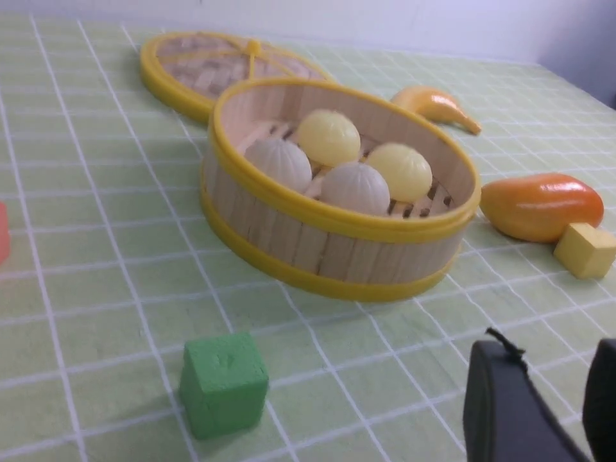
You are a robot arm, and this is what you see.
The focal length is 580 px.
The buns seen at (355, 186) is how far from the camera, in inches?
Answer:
16.1
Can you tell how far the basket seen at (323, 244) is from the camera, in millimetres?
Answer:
378
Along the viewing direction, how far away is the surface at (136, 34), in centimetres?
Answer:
67.7
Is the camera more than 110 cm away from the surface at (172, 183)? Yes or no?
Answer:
No.
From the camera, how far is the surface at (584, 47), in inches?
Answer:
45.5
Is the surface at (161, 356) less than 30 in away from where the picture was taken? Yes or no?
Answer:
Yes.
